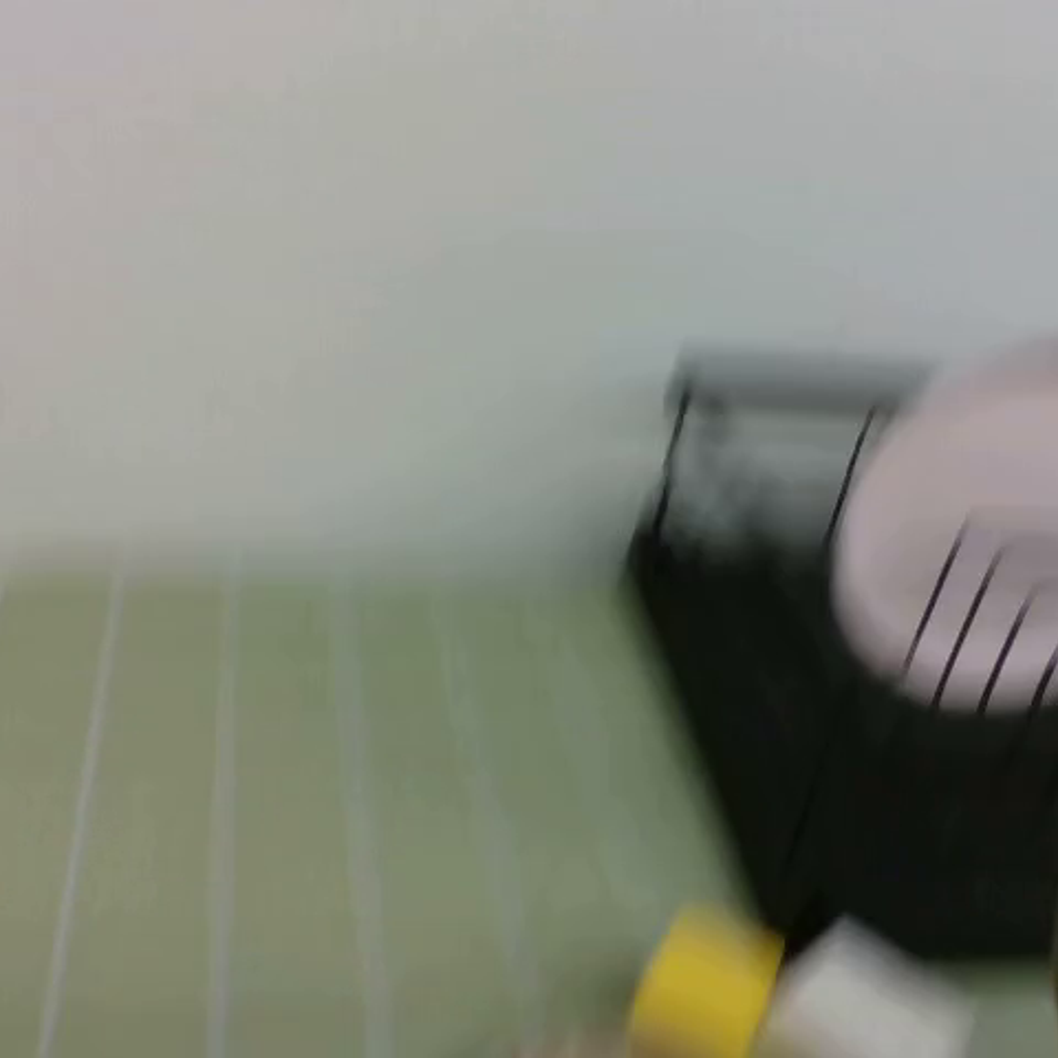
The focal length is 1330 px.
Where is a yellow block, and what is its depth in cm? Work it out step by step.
Pixel: (704, 992)
Edge pixels: (649, 966), (764, 1010)
Size in the image = √((764 − 649)² + (1010 − 966)²) = 123 px
True size ≈ 4.0 cm
Depth = focal length × true size / size in the image = 1330 × 4.0 / 123 = 43.3 cm
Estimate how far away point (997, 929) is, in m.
0.524
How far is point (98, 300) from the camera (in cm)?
62.0
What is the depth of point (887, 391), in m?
0.715
